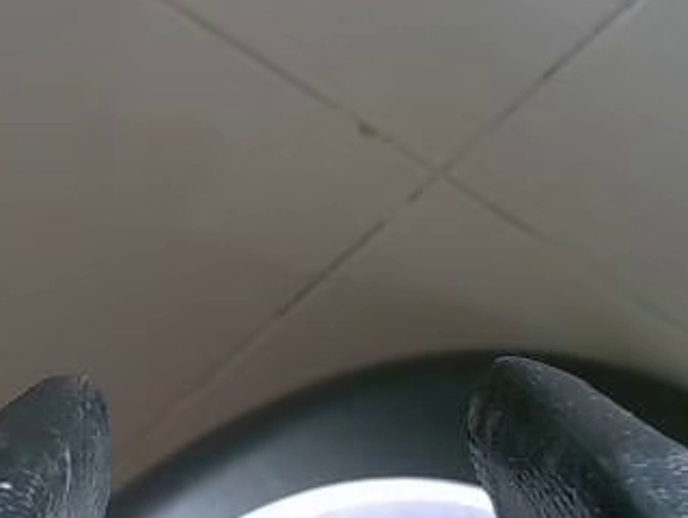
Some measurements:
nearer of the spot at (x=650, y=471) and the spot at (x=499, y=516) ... the spot at (x=650, y=471)
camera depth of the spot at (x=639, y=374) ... 39 cm
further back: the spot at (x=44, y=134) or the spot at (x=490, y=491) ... the spot at (x=44, y=134)
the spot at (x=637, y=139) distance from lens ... 31 cm
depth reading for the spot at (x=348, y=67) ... 30 cm
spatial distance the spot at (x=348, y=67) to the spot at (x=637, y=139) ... 10 cm
